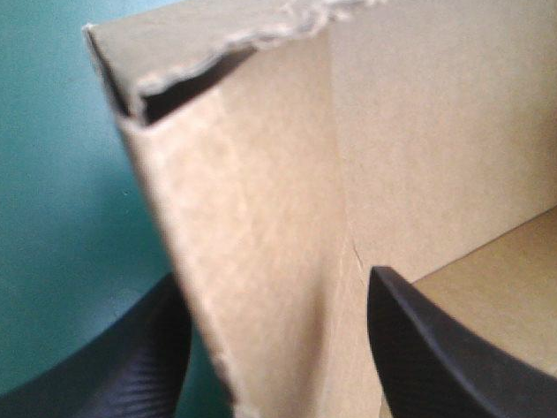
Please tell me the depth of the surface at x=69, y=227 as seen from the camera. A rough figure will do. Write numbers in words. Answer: Twenty-eight centimetres
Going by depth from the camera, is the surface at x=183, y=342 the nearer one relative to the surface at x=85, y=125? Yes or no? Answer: Yes
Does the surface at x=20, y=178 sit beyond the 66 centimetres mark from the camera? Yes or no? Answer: No
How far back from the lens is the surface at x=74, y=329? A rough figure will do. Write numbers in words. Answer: Twenty-eight centimetres
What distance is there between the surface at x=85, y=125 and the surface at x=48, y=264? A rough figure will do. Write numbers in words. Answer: Nine centimetres
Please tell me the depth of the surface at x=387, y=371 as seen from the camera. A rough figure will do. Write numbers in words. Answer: Eleven centimetres
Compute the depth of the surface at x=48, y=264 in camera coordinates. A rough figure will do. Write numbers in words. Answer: Twenty-seven centimetres
